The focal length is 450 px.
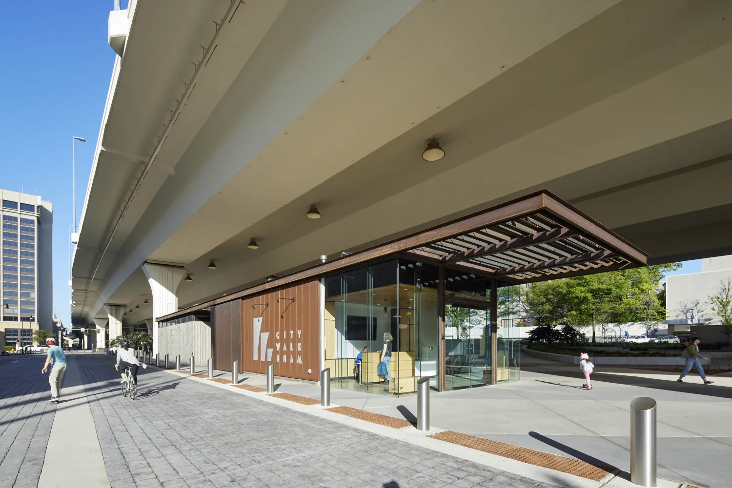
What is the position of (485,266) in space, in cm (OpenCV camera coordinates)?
(367, 70, 1391)

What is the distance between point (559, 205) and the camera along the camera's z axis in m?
7.50

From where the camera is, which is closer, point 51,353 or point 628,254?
point 628,254

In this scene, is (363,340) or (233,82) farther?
(363,340)

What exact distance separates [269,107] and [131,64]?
3296mm

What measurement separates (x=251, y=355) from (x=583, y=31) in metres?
16.8

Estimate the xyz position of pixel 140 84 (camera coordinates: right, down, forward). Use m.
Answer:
(-5.30, -3.77, 10.67)

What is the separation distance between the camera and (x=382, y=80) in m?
7.52

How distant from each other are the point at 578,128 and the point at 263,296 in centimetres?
1316

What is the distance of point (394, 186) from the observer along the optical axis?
590 inches

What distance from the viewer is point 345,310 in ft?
45.5

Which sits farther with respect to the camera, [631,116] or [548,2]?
[631,116]

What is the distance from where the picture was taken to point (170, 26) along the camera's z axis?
866 cm

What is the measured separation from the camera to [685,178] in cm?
1166

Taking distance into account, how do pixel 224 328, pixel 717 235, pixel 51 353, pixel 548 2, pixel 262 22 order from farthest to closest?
pixel 224 328
pixel 717 235
pixel 51 353
pixel 262 22
pixel 548 2

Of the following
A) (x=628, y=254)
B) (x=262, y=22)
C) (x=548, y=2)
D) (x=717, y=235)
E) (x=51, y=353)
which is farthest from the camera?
(x=717, y=235)

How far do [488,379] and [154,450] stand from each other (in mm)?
10540

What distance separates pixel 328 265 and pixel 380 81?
7240 mm

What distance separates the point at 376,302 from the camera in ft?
41.4

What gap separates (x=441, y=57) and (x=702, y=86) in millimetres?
4971

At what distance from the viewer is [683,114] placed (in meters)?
8.41

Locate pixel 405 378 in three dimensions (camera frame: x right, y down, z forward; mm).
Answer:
(1053, 3554, 12008)

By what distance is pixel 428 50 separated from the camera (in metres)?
6.79
